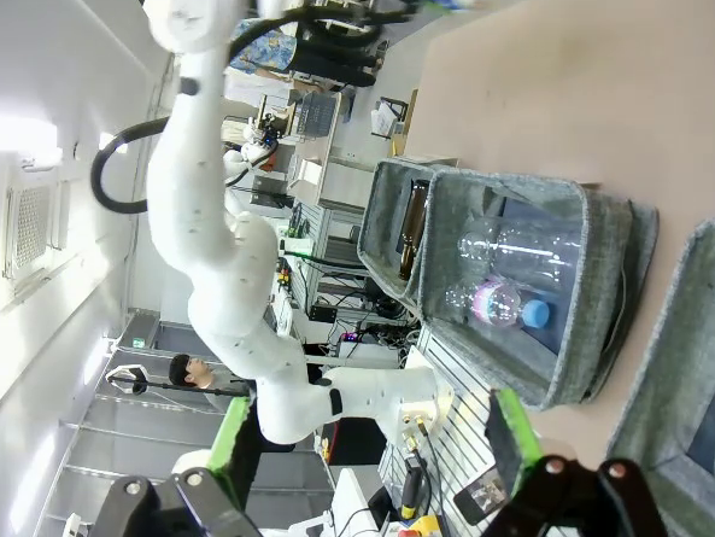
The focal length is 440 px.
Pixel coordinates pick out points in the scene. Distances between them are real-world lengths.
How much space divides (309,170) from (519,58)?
173.5 centimetres

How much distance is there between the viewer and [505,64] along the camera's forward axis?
2.060 feet

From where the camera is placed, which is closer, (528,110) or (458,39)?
(528,110)

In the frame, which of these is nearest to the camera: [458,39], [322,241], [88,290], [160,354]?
[458,39]

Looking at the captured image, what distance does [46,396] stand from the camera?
8.758ft

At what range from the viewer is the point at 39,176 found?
232.7 centimetres

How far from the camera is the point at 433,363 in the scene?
0.976 meters

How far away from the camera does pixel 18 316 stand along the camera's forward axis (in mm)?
2206

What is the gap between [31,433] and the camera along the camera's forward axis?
2.364m

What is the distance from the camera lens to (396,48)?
3.676m

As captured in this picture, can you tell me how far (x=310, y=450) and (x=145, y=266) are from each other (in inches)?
127.04

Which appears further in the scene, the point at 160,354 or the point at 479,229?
the point at 160,354

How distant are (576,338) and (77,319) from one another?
4.123 meters

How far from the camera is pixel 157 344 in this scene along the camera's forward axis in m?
5.013

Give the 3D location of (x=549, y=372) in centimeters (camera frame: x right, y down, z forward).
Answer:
(21.9, 11.8, 45.4)

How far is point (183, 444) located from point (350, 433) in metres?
2.022

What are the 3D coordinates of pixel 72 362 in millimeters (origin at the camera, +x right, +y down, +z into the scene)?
(-2565, 832, 3262)

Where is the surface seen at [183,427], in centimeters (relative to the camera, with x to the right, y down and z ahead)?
(-161.9, 146.9, 362.9)

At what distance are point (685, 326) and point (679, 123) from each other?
0.663 feet

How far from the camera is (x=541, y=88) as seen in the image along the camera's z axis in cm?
54.1

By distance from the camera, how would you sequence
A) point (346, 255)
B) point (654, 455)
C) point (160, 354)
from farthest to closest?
1. point (160, 354)
2. point (346, 255)
3. point (654, 455)

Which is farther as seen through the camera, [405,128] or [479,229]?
[405,128]

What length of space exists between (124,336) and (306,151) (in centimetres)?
390.7
